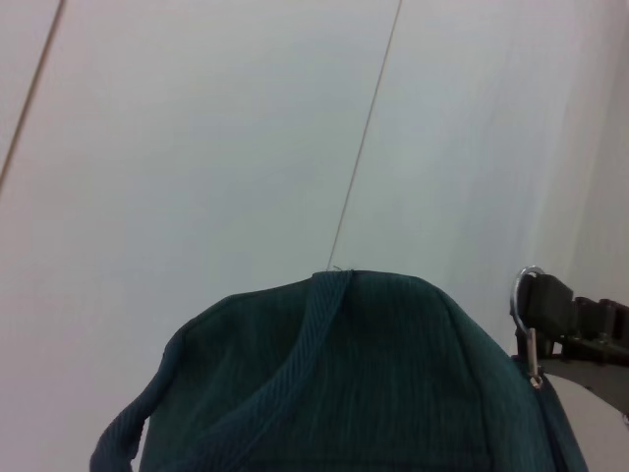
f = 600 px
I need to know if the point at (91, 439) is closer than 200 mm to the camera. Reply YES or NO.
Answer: NO
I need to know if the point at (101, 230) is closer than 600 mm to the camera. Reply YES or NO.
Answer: YES
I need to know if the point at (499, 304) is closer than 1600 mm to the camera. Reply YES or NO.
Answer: YES
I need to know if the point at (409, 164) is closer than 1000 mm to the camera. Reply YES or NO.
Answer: YES
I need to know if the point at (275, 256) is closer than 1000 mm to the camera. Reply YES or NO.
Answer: YES
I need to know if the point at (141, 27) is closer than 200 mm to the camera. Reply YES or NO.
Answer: NO
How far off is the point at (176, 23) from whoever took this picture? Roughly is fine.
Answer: Close to 448 mm.
